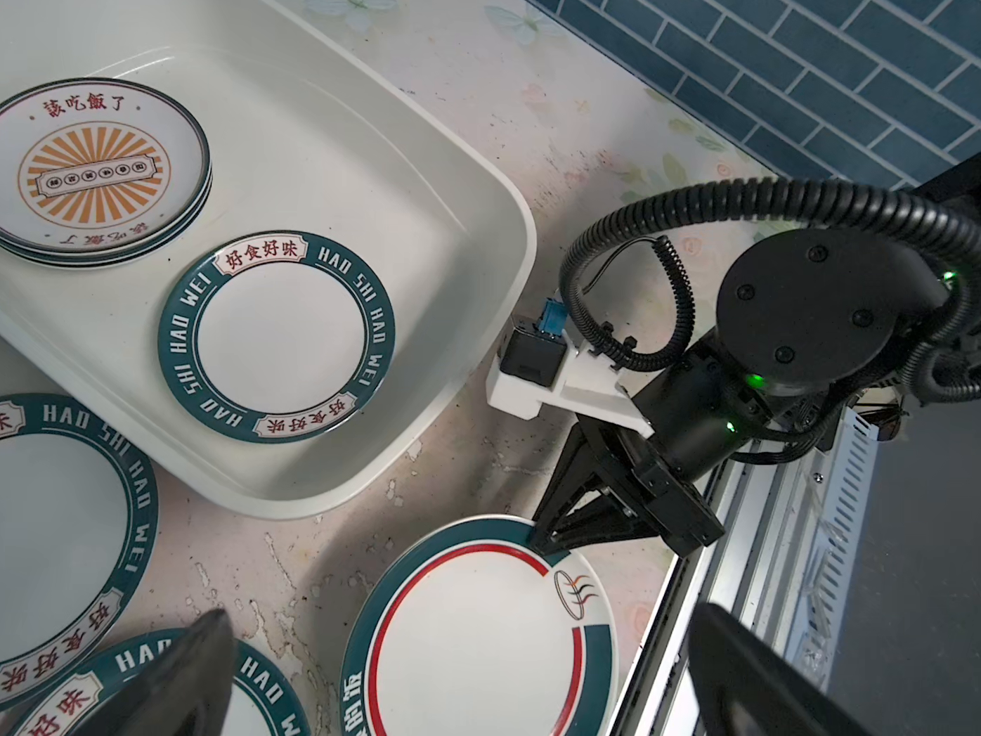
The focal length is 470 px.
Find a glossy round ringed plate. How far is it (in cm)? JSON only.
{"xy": [479, 649], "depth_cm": 30.6}
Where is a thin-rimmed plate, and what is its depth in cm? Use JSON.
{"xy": [277, 333], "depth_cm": 39.0}
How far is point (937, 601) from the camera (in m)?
0.434
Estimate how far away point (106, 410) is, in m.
0.270
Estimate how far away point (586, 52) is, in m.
0.666
